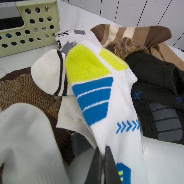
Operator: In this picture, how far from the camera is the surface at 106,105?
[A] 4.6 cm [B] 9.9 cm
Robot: [B]
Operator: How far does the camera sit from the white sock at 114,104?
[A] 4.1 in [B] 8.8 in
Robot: [A]
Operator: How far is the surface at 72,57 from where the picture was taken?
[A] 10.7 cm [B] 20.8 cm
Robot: [A]
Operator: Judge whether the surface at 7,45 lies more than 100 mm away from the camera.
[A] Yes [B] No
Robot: [A]
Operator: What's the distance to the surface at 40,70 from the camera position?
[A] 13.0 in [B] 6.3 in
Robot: [B]
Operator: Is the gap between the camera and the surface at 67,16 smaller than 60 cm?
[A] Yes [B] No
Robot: [A]
